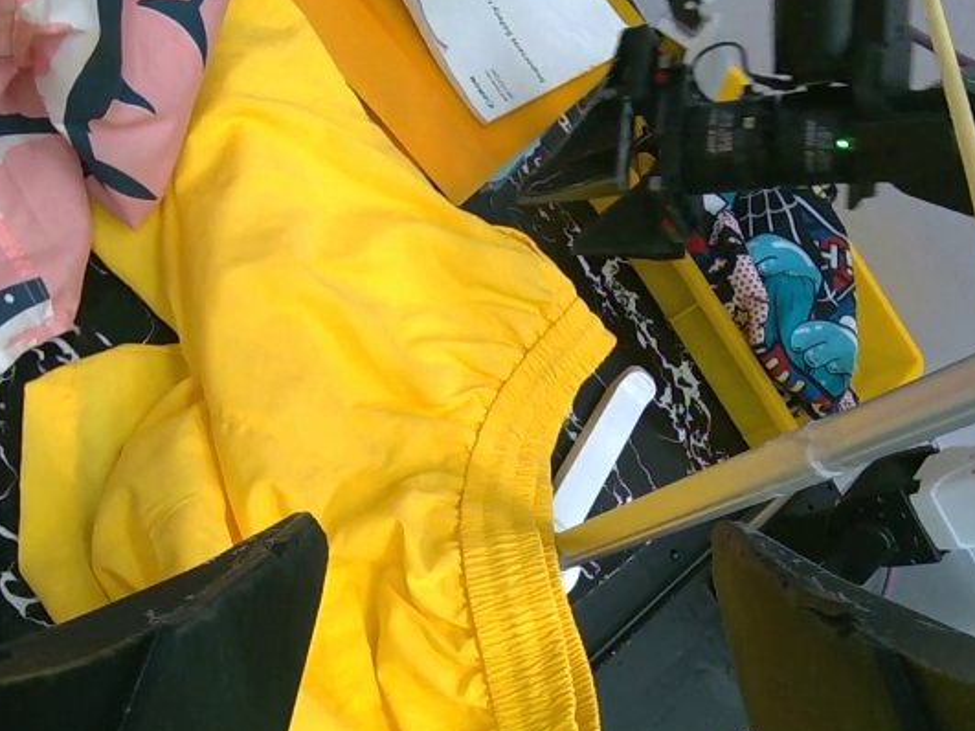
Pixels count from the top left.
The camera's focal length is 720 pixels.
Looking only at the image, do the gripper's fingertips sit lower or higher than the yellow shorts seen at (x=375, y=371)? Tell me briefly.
In the image, the gripper's fingertips appear lower than the yellow shorts seen at (x=375, y=371).

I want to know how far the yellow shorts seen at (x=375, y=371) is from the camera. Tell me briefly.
Looks like 45 centimetres.

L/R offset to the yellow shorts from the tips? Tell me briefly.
Best guess: 10 centimetres to the left.

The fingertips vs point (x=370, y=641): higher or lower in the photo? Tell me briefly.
The fingertips are higher in the photo.

